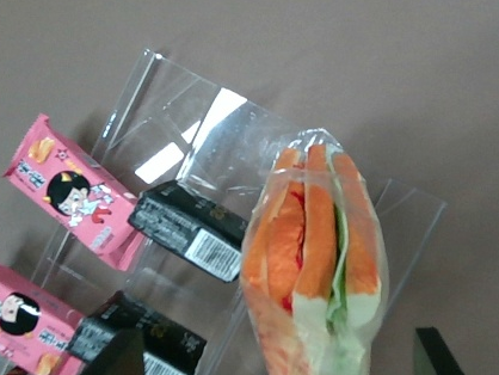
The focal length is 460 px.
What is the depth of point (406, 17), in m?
0.400
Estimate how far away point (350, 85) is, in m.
0.403
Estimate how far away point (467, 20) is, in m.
0.400
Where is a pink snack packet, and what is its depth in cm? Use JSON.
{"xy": [50, 167], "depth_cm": 33.9}
